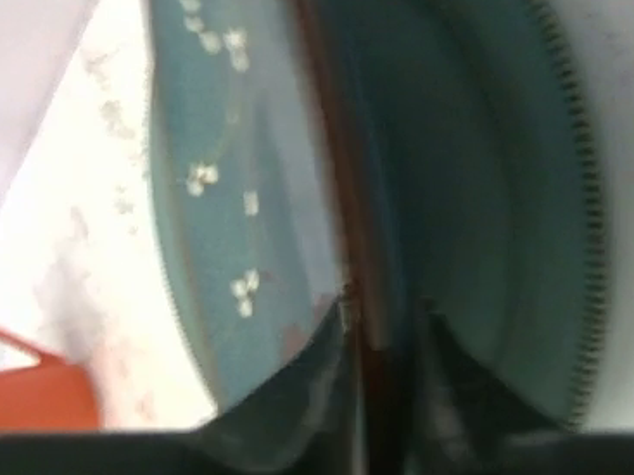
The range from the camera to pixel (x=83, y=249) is 0.457 m.
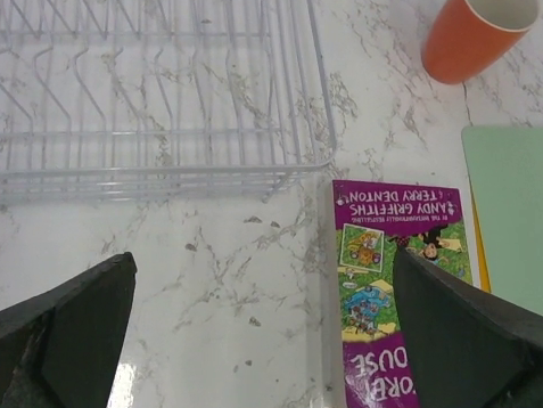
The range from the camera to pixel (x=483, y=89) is 0.512 m.
